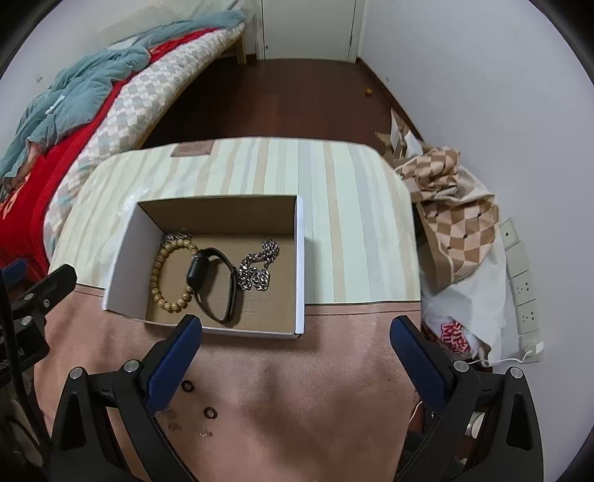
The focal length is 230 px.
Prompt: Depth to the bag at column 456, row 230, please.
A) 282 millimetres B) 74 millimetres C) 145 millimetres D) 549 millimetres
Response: D

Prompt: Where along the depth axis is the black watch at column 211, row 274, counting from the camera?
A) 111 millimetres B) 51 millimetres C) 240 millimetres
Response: C

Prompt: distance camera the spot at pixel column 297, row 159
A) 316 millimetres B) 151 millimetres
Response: A

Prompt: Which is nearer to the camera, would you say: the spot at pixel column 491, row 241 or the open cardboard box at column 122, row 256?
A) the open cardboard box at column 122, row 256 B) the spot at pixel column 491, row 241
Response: A

